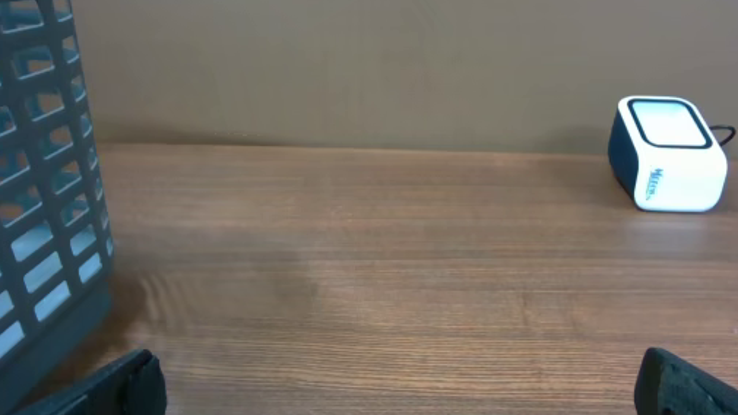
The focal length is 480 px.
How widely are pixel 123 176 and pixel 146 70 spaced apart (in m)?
0.14

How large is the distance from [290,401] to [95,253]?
16.7cm

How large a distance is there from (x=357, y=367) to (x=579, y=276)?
203 mm

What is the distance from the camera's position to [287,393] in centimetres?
29.9

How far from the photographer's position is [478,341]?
0.33m

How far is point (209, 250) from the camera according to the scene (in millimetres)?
435

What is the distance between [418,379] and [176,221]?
0.30m

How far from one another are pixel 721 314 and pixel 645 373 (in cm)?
33.6

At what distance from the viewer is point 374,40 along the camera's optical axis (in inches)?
22.51

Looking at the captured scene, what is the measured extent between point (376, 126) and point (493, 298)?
326mm

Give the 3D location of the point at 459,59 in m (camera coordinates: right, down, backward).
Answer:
(0.111, -0.181, -0.573)

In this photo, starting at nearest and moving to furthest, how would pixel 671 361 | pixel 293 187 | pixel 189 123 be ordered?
1. pixel 671 361
2. pixel 293 187
3. pixel 189 123

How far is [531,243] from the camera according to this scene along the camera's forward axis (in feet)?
1.41

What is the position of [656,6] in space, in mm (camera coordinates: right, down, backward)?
(331, -231, -520)

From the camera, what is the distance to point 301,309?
0.36 metres

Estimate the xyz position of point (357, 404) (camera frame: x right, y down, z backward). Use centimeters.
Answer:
(-0.7, 12.0, -29.0)

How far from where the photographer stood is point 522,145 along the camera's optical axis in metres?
0.62

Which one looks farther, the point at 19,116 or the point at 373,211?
the point at 373,211

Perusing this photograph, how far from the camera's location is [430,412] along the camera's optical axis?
0.928 ft

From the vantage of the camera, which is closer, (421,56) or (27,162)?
(27,162)

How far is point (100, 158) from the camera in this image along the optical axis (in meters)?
0.62

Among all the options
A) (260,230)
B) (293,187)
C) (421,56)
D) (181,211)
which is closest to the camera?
(260,230)
